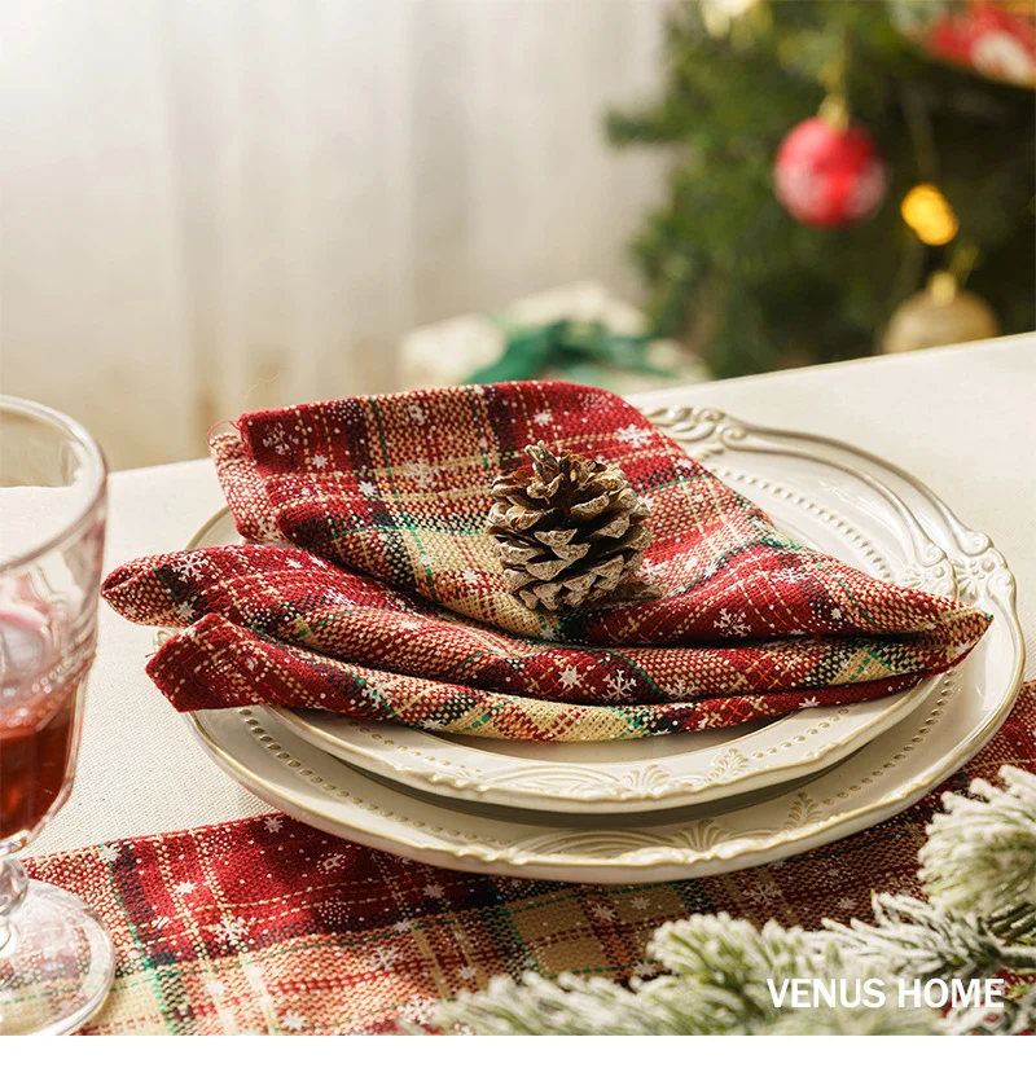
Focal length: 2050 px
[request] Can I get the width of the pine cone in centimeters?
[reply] 4.9 centimeters
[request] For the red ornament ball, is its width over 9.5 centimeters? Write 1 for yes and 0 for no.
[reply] 0
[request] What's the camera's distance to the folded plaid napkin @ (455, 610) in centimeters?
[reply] 66.5 centimeters
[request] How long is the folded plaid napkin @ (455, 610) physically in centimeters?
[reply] 27.1 centimeters
